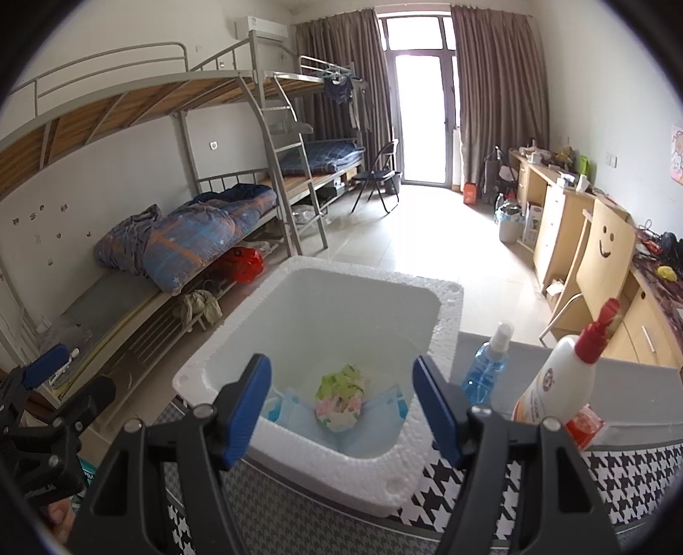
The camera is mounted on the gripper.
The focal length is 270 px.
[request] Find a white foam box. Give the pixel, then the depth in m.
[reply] (448, 307), 0.19 m
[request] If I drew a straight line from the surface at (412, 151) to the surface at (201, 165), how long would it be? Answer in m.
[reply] 2.70 m.
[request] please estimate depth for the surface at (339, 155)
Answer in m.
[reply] 2.96 m.
